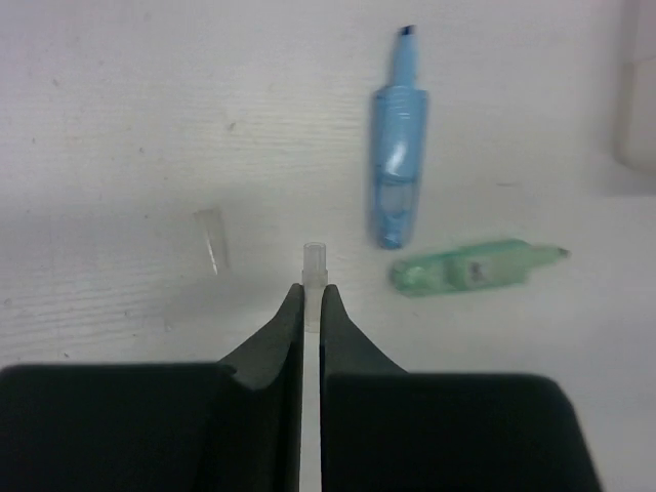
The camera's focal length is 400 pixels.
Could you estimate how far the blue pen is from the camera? Around 8.1 inches
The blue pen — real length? Around 4.6 inches
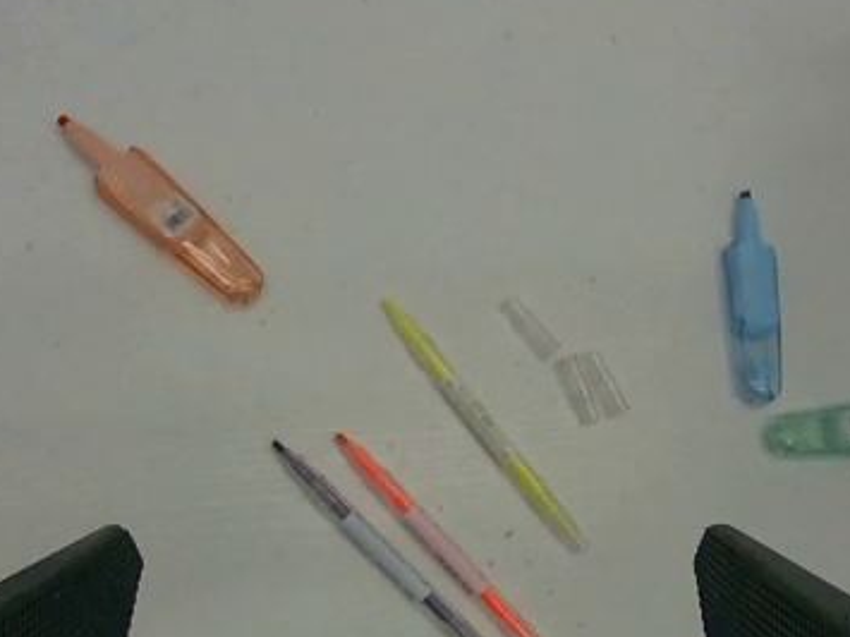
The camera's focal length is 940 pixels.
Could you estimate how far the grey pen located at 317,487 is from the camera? Around 15.7 inches
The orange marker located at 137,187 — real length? Around 4.5 inches
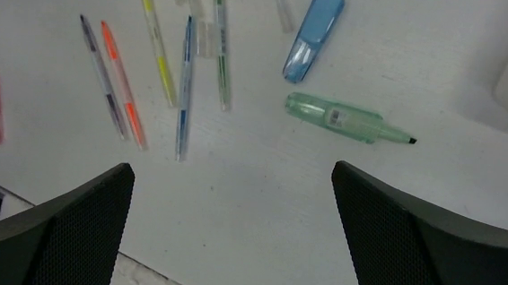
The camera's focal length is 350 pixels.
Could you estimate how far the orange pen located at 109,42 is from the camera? Around 14.6 inches
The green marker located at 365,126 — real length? Around 4.5 inches
